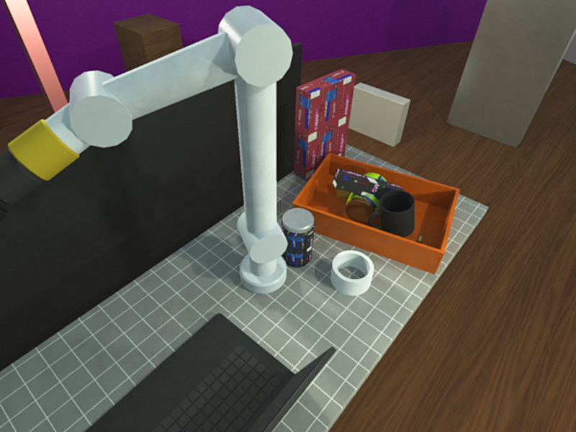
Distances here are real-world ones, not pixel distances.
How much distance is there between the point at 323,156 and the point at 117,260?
669 mm

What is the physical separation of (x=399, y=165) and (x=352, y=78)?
4.499 ft

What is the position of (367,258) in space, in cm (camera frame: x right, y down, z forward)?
(18.4, 9.9, 87.5)

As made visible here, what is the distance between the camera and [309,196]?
3.517 feet

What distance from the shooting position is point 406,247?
0.892 metres

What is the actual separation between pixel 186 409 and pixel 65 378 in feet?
0.807

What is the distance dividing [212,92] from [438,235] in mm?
722

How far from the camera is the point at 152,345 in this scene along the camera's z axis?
76.3 centimetres

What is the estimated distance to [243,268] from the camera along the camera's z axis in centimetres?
86.6

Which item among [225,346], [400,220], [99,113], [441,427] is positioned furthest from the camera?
[441,427]

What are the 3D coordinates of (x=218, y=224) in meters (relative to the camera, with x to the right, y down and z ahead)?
(-0.187, 0.022, 1.019)

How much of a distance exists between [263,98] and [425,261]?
56.5 cm

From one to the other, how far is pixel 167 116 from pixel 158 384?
0.631m

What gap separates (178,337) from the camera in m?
0.776

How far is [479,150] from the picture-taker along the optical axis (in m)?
2.473

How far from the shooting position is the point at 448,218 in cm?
94.3

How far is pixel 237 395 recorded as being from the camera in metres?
0.681

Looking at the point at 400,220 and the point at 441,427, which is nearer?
the point at 400,220

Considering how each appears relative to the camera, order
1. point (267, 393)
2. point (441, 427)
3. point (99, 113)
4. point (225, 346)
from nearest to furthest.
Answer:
point (99, 113) < point (267, 393) < point (225, 346) < point (441, 427)

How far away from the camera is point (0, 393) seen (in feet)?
2.263

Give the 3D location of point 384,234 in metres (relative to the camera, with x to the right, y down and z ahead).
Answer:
(0.228, 0.043, 0.898)

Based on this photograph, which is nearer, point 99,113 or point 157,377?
point 99,113
